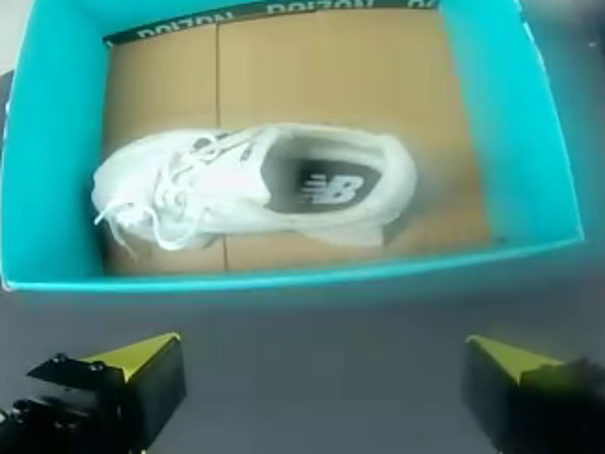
- How far off is the shoe @ (177,190) from whoever took this picture?
[A] 279 mm [B] 130 mm [C] 599 mm
- [A]
- How wide is the shoe @ (177,190), for grasping purposes?
[A] 133 mm [B] 71 mm [C] 251 mm
- [B]
